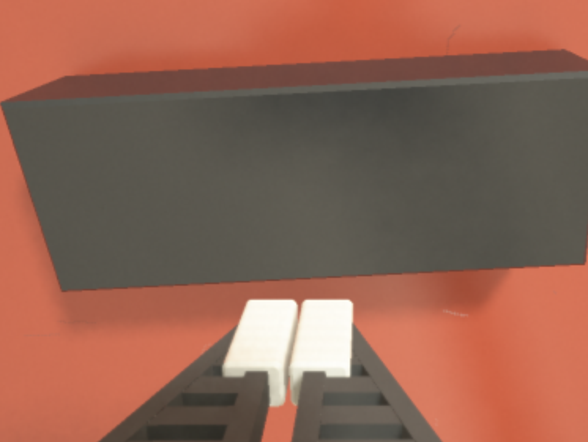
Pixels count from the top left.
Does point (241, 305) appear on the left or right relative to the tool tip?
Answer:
left
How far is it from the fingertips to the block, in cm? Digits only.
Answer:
4.6
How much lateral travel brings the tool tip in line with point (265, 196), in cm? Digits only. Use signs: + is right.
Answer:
-1.3
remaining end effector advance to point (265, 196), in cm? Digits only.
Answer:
4.5
